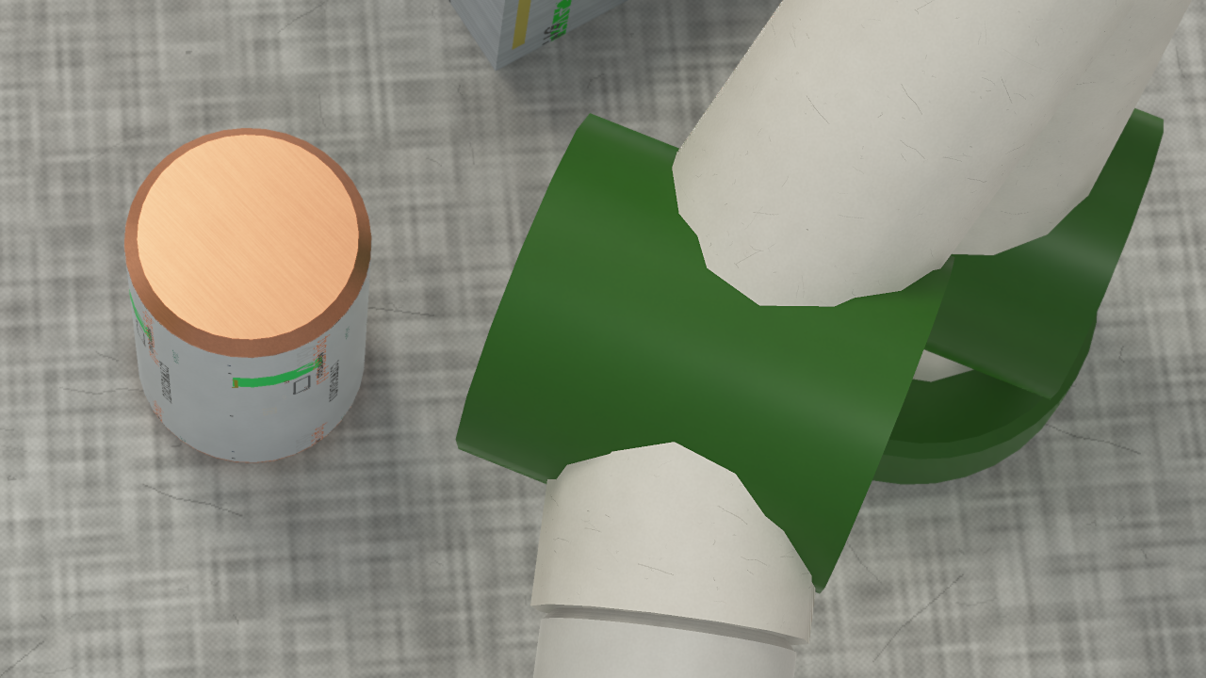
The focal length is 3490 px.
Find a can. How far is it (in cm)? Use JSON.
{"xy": [249, 293], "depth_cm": 103.9}
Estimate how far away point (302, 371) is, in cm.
106.2
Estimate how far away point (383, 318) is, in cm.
115.7
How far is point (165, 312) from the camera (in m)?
1.036
